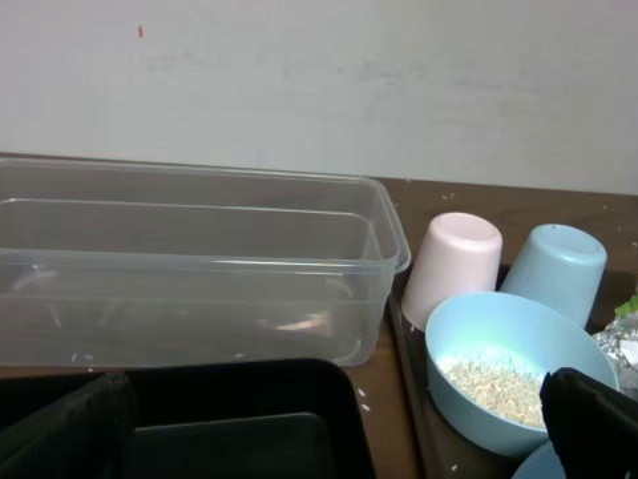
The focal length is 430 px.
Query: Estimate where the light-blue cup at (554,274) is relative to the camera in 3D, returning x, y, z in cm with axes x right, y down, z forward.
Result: (16.0, 2.5, 32.1)
